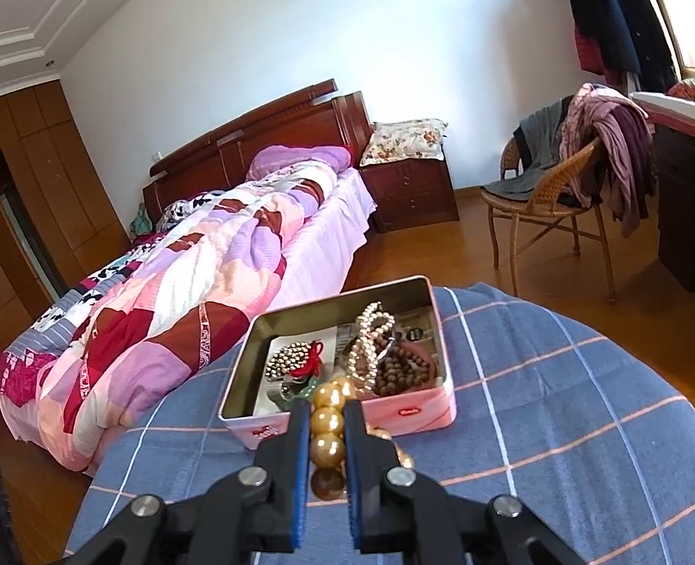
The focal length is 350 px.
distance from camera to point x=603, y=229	38 inches.
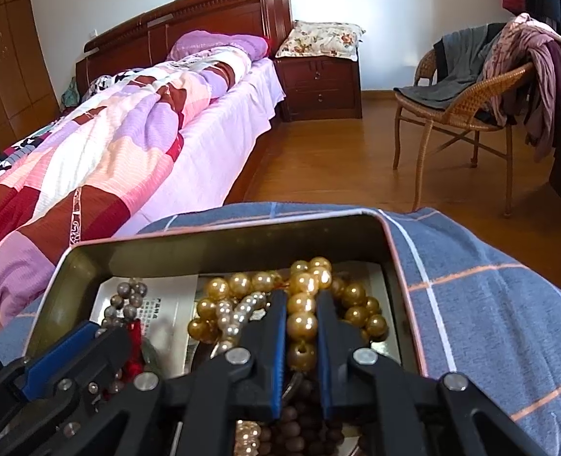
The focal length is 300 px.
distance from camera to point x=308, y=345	4 inches.
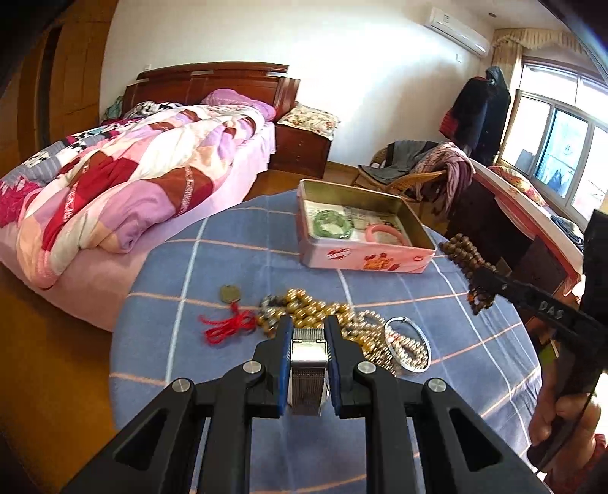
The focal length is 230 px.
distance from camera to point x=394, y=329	9 inches.
